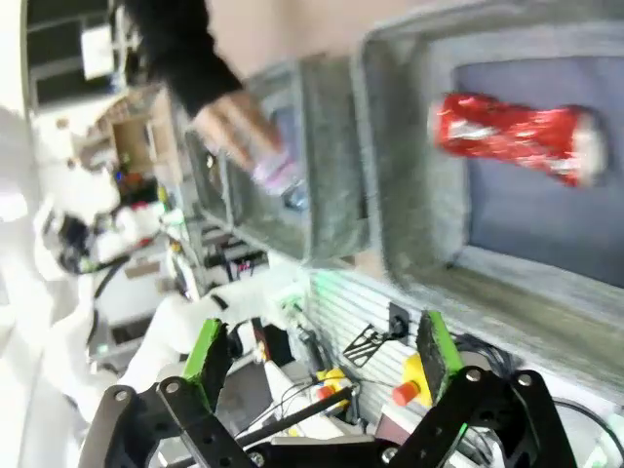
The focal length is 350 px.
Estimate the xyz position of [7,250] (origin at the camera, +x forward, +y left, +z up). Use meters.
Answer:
(2.644, 3.072, -0.081)

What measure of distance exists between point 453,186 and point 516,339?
0.488 ft

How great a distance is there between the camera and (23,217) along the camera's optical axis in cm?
319.8

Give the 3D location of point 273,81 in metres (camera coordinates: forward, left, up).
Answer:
(0.415, 0.049, 0.202)

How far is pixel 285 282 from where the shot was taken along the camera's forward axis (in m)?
0.96

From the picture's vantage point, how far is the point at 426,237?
330 mm

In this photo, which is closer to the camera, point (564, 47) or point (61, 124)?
point (564, 47)

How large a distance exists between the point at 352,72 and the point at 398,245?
187mm

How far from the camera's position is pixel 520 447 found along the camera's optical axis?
0.08 m

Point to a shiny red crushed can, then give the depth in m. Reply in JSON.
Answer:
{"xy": [513, 132], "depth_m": 0.204}

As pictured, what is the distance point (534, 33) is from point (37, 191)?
17.572 ft

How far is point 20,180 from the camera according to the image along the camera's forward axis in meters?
3.31

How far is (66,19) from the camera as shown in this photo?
334.8 cm

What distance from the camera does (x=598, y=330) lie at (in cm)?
19.6

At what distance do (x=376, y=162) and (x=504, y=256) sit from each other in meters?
0.14

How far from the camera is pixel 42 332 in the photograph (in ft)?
9.43

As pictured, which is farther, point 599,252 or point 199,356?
point 599,252

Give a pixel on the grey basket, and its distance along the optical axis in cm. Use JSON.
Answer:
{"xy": [406, 214], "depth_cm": 31.4}

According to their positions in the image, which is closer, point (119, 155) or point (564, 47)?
point (564, 47)
